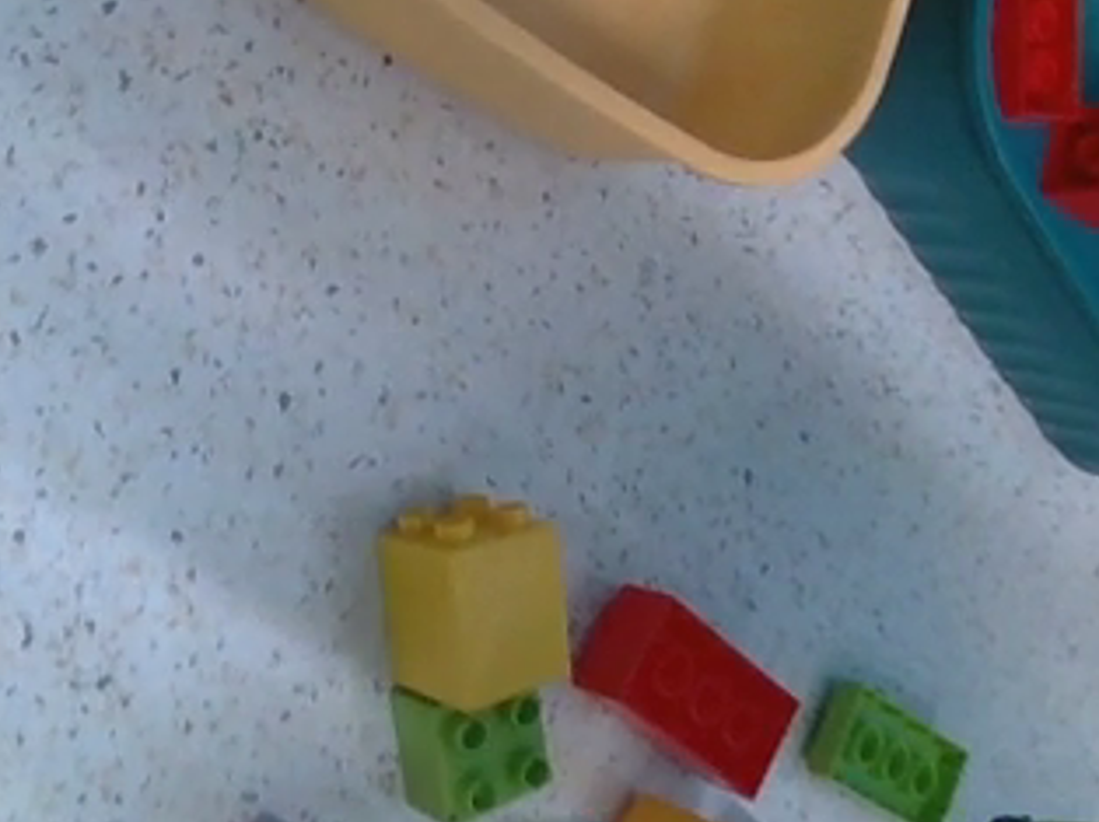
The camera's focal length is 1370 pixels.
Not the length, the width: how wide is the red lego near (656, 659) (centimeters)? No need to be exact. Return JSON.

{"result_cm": 3}

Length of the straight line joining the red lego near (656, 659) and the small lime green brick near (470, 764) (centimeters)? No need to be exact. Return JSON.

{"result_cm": 6}

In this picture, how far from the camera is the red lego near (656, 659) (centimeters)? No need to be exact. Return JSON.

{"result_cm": 35}

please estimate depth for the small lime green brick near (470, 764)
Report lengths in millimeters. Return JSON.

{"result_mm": 327}

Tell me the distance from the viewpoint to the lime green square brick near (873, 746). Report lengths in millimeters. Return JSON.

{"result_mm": 423}

